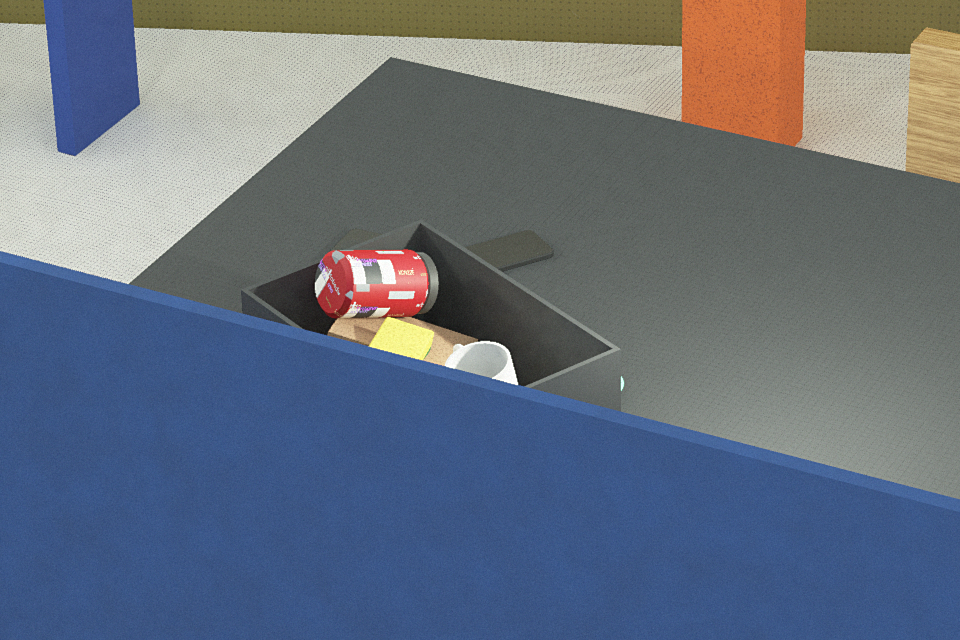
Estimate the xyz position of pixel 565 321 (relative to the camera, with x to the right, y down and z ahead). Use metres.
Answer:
(0.098, 0.002, 4.198)

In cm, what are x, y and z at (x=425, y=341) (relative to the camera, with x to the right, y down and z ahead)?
(-6.3, 2.5, 421.6)

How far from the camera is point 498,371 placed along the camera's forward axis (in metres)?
4.169

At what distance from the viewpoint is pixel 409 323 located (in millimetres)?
4313

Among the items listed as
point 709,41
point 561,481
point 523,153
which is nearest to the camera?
point 561,481

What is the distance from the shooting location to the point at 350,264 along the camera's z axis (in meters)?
4.237

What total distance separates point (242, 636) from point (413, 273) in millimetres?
519

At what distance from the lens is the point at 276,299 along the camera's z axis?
169.19 inches

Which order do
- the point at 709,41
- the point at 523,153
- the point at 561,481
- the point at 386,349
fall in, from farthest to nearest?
the point at 709,41 → the point at 523,153 → the point at 386,349 → the point at 561,481

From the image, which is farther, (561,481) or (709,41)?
(709,41)

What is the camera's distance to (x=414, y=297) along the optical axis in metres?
4.285

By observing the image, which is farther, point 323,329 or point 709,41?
point 709,41

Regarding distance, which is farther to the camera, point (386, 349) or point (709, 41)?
point (709, 41)

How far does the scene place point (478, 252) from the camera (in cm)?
464.8

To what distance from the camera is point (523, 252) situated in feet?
15.240

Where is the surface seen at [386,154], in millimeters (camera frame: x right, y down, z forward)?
(-125, -220, 4891)

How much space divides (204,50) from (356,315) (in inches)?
106.32

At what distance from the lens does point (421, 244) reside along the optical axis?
440.4 cm

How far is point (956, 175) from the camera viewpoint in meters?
6.094

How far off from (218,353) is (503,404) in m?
0.335

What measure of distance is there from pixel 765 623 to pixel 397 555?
1.379 ft

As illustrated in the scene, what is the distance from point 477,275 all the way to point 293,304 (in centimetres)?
21.9

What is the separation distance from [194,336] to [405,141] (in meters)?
1.145
